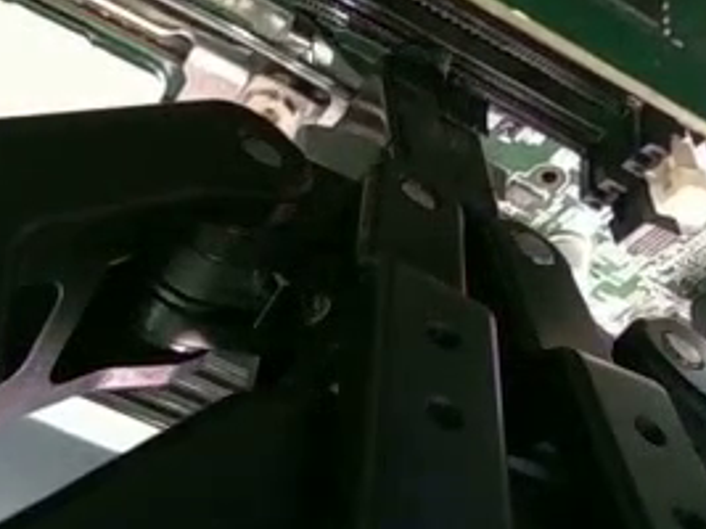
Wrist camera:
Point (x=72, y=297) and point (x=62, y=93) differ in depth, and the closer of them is point (x=72, y=297).
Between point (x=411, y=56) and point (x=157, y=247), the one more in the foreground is point (x=157, y=247).
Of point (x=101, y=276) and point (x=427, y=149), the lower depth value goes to point (x=101, y=276).
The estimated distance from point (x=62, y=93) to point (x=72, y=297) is 7.0 cm.
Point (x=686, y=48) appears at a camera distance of 11.6 cm.
